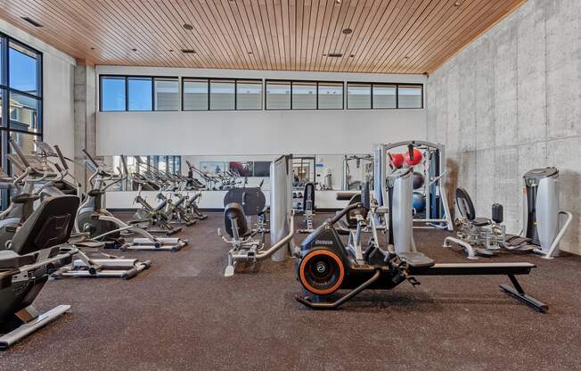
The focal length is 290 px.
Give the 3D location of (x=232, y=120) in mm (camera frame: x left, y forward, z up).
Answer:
(1899, 9320, 2102)

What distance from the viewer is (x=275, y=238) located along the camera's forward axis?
4156 millimetres

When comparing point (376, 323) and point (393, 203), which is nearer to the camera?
point (376, 323)

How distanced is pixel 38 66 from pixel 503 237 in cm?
1115

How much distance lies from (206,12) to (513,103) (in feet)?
20.4

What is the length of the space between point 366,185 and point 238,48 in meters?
4.90

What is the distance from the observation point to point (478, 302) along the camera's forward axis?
8.93 ft

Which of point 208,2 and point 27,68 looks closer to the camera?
point 208,2

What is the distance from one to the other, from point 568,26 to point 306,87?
20.9 ft

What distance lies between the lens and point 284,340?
2.10 m

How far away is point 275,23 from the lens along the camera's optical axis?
602cm

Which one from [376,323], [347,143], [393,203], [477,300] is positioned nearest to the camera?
[376,323]

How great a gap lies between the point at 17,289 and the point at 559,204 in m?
6.55

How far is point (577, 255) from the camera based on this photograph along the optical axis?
4.32 meters

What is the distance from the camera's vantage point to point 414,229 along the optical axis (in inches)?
256

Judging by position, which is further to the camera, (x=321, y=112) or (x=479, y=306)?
(x=321, y=112)

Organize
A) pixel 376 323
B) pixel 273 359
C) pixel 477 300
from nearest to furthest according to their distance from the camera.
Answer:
pixel 273 359
pixel 376 323
pixel 477 300

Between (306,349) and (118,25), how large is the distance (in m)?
7.32

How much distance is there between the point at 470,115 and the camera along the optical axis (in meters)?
6.80

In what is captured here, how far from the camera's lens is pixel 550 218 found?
4281 mm

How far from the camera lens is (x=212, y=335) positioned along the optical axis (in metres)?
2.17

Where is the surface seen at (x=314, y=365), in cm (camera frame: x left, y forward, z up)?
(-15, 182, -114)

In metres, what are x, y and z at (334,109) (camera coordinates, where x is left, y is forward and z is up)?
(-1.45, 9.43, 2.51)
